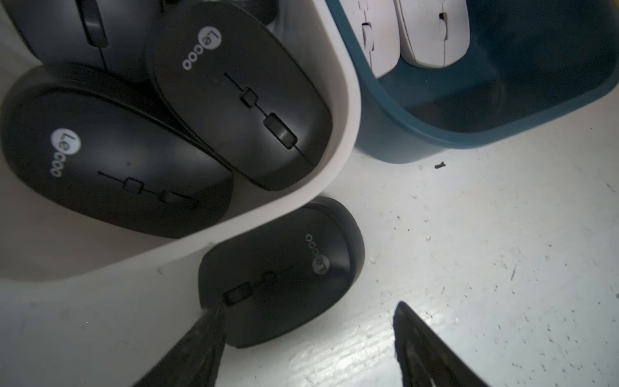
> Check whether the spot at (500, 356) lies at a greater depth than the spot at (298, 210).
Yes
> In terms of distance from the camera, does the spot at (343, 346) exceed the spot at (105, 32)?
Yes
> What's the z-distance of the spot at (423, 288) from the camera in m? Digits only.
0.147
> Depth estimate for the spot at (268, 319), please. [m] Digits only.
0.111
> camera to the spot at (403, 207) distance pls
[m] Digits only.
0.157
